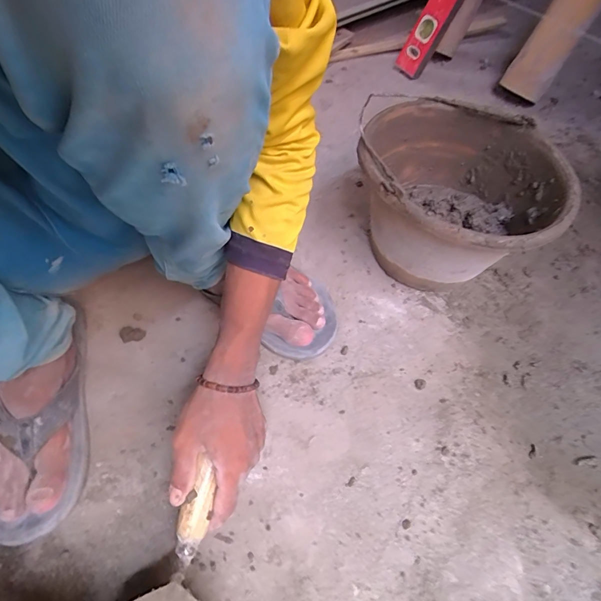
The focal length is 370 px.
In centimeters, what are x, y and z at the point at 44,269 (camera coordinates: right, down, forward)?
(-24.4, -3.0, 35.3)

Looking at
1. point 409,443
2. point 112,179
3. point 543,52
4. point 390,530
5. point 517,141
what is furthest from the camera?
point 543,52

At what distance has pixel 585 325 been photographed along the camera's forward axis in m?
0.49

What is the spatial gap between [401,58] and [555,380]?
2.359ft

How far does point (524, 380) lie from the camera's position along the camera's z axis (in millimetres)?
443

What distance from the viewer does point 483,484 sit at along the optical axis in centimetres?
38.7

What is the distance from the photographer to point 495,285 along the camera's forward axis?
1.701 feet

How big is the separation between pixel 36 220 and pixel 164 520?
305mm

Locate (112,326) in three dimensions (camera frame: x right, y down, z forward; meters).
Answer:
(-0.246, 0.034, 0.484)

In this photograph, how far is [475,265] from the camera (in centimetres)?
42.0

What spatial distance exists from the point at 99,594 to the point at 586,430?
52.5cm

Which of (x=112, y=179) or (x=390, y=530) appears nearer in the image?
(x=112, y=179)

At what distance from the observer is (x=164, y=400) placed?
1.426 feet

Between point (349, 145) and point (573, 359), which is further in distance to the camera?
point (349, 145)

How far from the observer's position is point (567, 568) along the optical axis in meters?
0.35

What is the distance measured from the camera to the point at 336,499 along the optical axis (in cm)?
37.9

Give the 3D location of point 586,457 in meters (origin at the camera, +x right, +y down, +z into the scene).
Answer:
(0.311, 0.171, 0.402)

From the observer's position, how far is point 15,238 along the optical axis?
309mm

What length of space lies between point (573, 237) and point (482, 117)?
242 millimetres

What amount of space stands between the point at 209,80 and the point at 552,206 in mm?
415

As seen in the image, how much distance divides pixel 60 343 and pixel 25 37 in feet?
1.12

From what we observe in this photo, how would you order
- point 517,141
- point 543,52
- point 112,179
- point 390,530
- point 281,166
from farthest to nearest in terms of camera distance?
1. point 543,52
2. point 517,141
3. point 390,530
4. point 281,166
5. point 112,179

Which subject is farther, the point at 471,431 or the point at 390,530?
the point at 471,431
